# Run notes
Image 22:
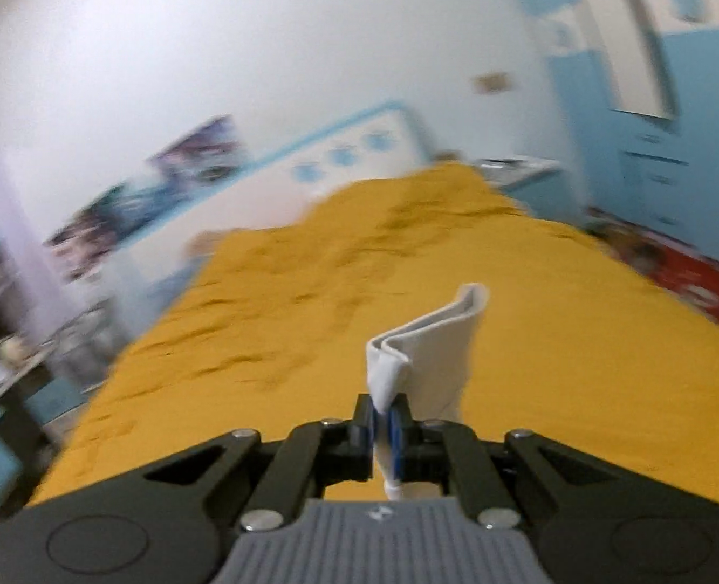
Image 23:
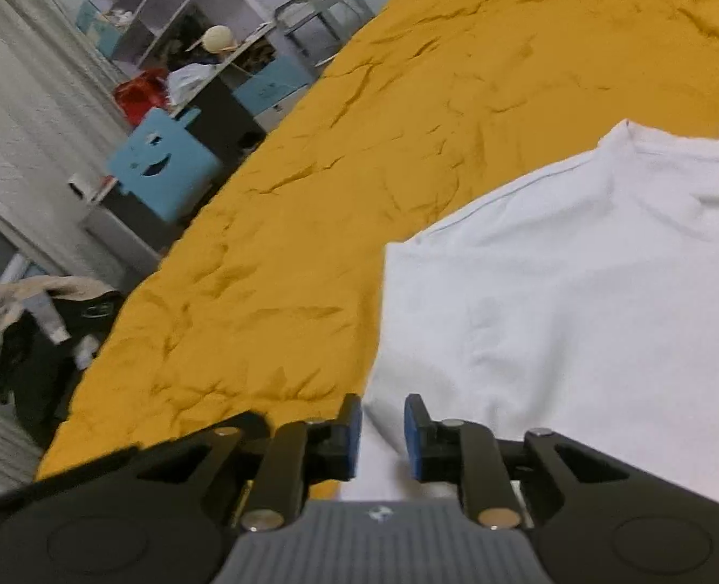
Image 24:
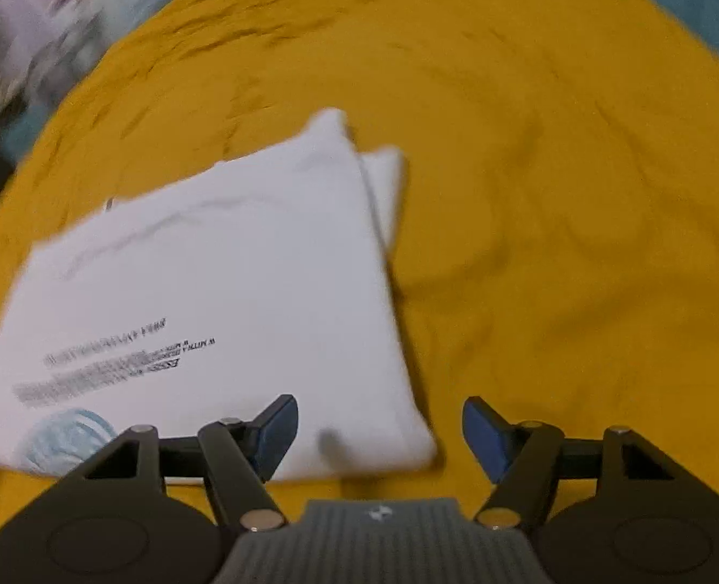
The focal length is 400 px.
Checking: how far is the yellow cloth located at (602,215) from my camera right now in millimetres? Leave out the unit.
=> 232
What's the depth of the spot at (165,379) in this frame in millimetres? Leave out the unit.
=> 258
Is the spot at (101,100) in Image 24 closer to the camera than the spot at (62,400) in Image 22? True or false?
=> True
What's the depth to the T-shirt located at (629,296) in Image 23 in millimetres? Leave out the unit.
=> 182
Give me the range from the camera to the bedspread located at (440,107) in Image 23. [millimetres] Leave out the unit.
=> 457
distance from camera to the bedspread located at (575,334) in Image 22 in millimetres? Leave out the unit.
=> 539
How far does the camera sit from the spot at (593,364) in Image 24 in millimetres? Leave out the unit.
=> 181
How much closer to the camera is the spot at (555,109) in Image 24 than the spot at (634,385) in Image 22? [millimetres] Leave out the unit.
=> 96
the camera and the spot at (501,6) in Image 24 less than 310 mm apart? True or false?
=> False
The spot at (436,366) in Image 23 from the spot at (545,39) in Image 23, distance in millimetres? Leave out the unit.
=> 515
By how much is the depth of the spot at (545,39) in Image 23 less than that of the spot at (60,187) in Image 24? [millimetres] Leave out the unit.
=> 122
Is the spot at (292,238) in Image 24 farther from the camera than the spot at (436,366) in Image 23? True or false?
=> True
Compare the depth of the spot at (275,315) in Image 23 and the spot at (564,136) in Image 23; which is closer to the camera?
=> spot at (564,136) in Image 23
